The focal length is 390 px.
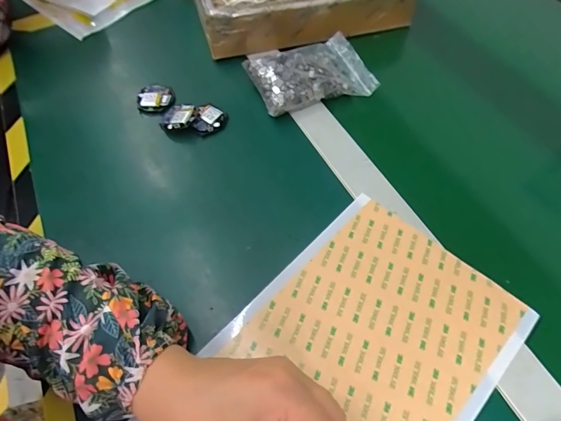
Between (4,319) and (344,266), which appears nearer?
(4,319)

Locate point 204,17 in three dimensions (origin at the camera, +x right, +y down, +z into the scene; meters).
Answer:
(-0.093, -0.235, 0.467)

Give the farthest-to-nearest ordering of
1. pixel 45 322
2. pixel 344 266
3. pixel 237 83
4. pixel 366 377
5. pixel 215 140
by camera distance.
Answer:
pixel 237 83, pixel 215 140, pixel 344 266, pixel 366 377, pixel 45 322

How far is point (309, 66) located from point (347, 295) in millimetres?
274

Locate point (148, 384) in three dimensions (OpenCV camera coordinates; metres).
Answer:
(-0.077, 0.101, 0.222)

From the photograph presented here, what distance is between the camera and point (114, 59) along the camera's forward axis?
0.53 m

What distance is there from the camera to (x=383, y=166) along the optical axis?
0.74m

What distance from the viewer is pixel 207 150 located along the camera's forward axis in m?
0.42

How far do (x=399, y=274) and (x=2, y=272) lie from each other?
301 millimetres

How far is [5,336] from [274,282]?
197 mm

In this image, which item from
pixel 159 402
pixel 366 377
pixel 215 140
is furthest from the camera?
pixel 215 140

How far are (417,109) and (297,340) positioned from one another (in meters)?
0.51

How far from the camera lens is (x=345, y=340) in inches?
11.98

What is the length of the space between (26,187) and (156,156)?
138mm

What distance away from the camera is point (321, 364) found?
295 mm

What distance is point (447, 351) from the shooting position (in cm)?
29.9

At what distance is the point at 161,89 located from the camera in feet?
1.51

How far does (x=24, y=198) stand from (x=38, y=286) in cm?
17.6

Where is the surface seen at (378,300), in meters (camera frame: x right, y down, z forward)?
(0.080, 0.074, 0.321)

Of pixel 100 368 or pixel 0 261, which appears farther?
pixel 0 261

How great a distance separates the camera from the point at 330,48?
494 millimetres

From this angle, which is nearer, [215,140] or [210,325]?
[210,325]

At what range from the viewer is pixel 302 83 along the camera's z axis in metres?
0.43
